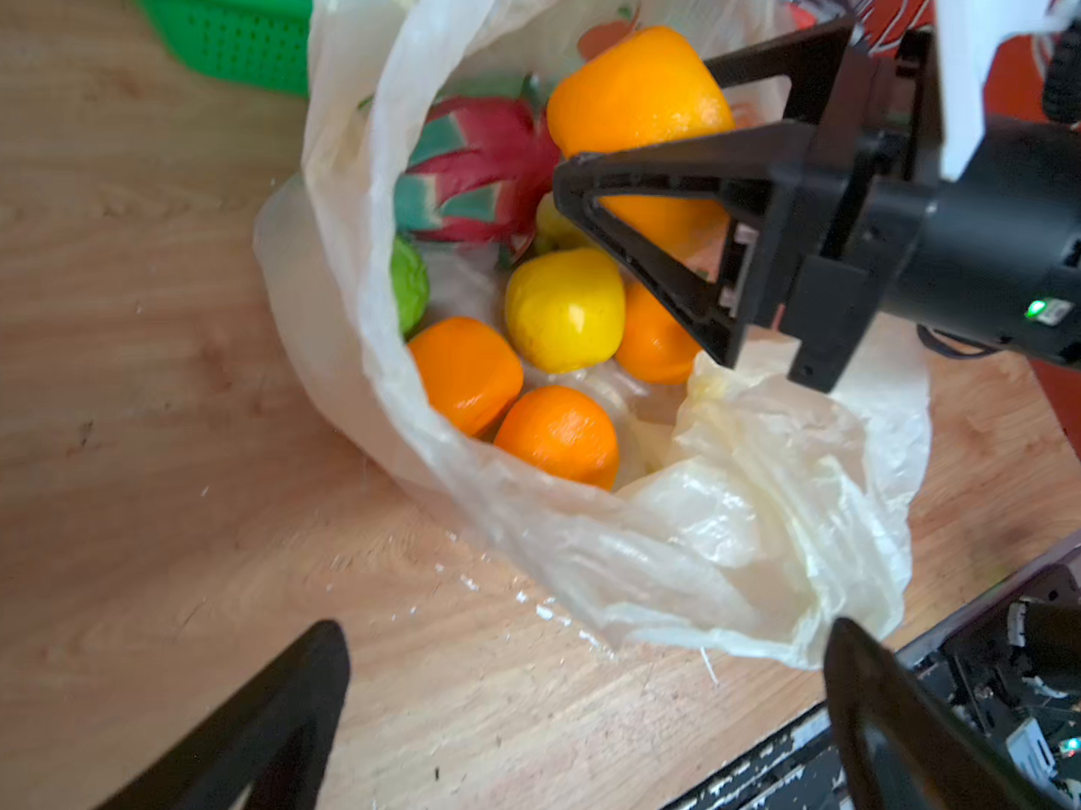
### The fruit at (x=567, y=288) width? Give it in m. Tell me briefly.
0.073 m, roughly.

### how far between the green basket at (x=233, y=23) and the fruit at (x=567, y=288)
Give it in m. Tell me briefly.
roughly 0.226 m

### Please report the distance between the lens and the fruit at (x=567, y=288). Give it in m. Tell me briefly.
Around 0.290 m.

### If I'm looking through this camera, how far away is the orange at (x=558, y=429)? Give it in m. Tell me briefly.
Looks like 0.278 m.

